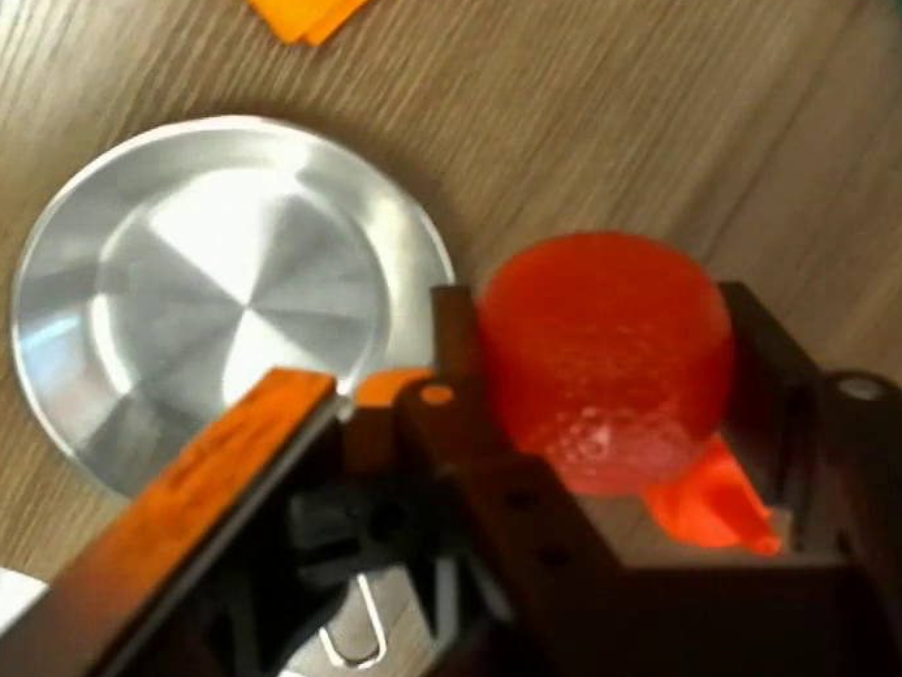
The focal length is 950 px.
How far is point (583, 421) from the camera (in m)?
0.14
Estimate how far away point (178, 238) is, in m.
0.30
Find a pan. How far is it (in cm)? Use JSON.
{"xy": [220, 272], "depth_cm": 31.0}
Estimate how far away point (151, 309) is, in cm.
31.2
